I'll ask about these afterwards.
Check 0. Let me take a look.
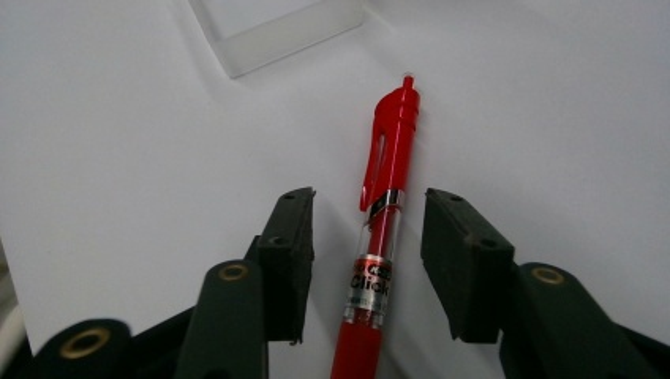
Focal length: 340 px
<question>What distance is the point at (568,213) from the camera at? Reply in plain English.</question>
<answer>The point at (568,213) appears at a camera distance of 112 millimetres.</answer>
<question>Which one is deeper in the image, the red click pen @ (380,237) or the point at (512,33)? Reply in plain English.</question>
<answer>As for the point at (512,33) and the red click pen @ (380,237), the farther away is the point at (512,33).</answer>
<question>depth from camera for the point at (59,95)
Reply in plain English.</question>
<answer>The range from the camera to the point at (59,95) is 164 millimetres.</answer>
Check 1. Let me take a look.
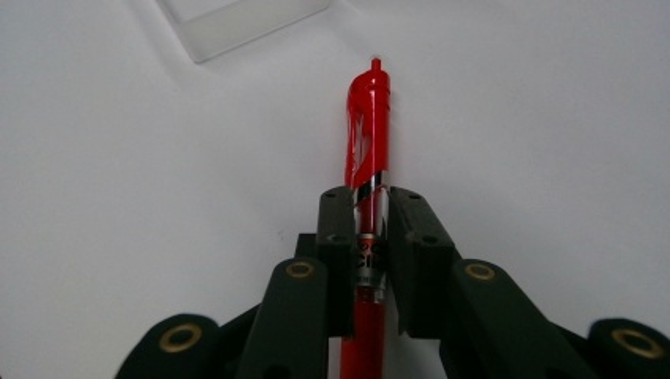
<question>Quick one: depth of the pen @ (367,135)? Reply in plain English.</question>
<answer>The camera is separated from the pen @ (367,135) by 101 millimetres.</answer>
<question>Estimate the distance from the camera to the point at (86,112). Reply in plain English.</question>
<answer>The camera sees the point at (86,112) at a depth of 139 millimetres.</answer>
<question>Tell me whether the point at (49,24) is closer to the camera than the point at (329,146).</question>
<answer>No</answer>
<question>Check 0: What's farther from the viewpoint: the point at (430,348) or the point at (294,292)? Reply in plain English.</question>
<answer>Of the point at (430,348) and the point at (294,292), the one with the larger depth is the point at (430,348).</answer>
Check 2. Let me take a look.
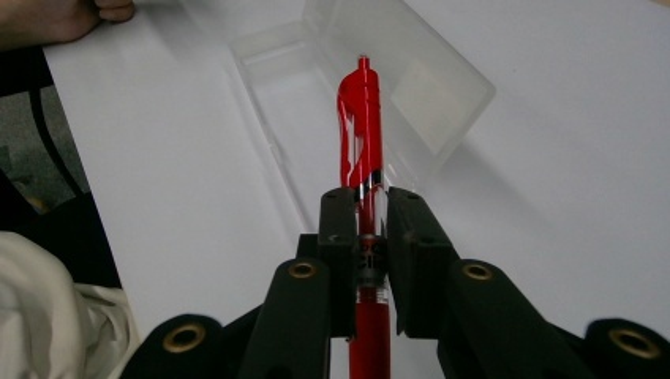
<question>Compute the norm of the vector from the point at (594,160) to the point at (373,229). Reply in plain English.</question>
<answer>Between the point at (594,160) and the point at (373,229), the distance is 221 millimetres.</answer>
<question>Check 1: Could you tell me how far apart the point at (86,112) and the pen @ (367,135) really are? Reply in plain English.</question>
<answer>As the crow flies, the point at (86,112) to the pen @ (367,135) is 119 millimetres.</answer>
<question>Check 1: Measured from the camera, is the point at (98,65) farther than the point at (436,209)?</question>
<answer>Yes</answer>
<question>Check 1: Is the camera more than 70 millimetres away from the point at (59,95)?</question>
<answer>Yes</answer>
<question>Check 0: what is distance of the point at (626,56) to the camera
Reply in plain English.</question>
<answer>Along the camera's viewing axis, the point at (626,56) is 139 millimetres out.</answer>
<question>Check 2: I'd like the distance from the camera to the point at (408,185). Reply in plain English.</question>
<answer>The estimated depth of the point at (408,185) from the camera is 229 millimetres.</answer>
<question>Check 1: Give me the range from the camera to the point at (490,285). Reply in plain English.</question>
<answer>The picture puts the point at (490,285) at a depth of 63 millimetres.</answer>
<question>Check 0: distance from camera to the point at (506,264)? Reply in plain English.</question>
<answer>The range from the camera to the point at (506,264) is 65 millimetres.</answer>
